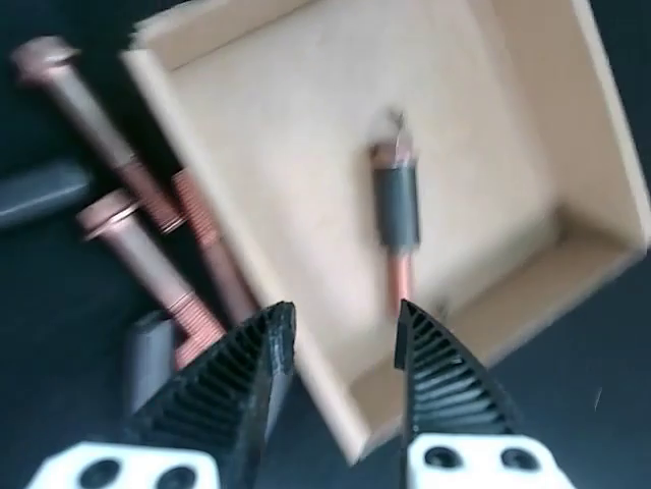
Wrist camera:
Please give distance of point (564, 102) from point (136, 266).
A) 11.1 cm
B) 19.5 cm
B
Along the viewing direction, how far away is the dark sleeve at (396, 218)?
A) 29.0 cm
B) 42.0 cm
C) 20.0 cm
C
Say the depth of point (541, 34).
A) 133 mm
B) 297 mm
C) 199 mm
C
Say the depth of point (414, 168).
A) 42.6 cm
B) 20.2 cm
B
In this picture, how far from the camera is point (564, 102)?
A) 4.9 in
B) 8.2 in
B
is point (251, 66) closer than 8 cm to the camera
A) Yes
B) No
B
